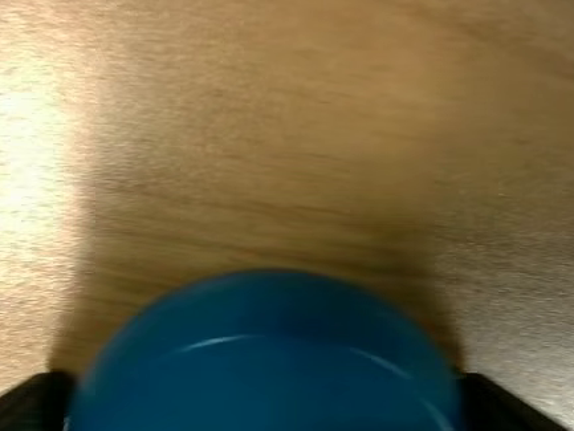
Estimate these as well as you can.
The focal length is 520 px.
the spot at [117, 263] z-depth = 87mm.
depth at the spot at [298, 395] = 74mm.
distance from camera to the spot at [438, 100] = 80mm.
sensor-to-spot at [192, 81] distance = 77mm.
